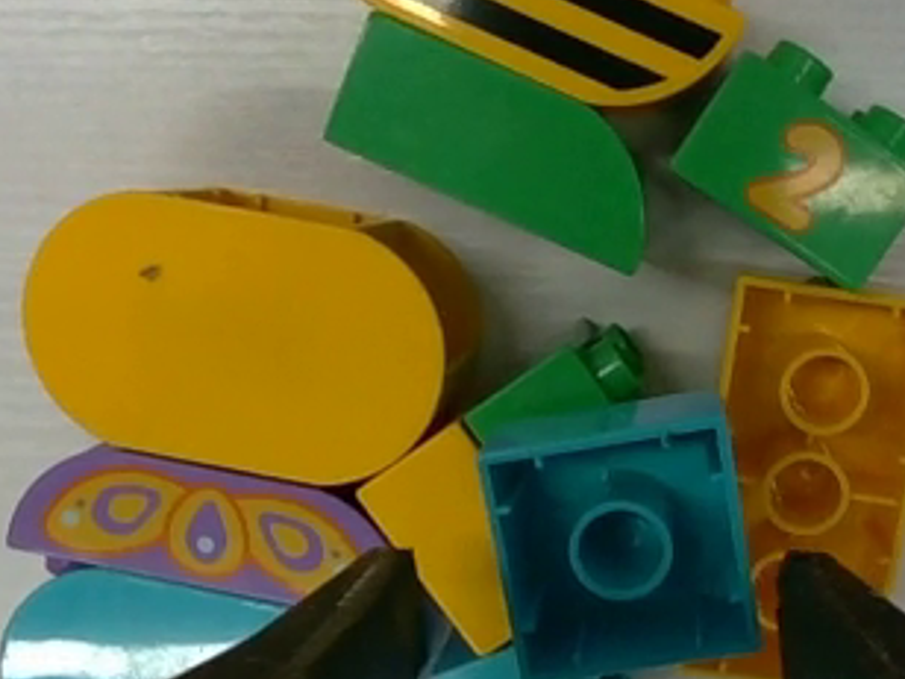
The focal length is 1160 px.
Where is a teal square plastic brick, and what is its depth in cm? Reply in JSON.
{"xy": [612, 504], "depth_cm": 14.5}
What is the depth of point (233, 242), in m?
0.164
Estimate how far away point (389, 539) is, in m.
0.174
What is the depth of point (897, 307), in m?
0.168
